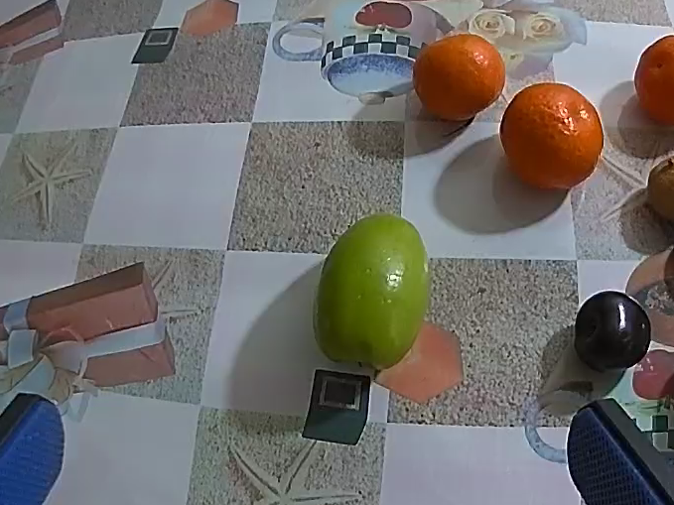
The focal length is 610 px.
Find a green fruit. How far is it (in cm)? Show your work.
Pixel: (368, 316)
Opposite edges: (320, 281), (427, 298)
Size in the image = √((427 - 320)² + (298 - 281)²) = 108 px
Real size ≈ 3.4 cm
Depth = focal length × real size / size in the image = 610 × 3.4 / 108 = 19.2 cm
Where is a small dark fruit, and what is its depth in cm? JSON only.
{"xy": [610, 325], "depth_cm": 17.9}
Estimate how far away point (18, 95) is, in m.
0.308
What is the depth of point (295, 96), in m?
0.269
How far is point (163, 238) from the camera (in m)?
0.247
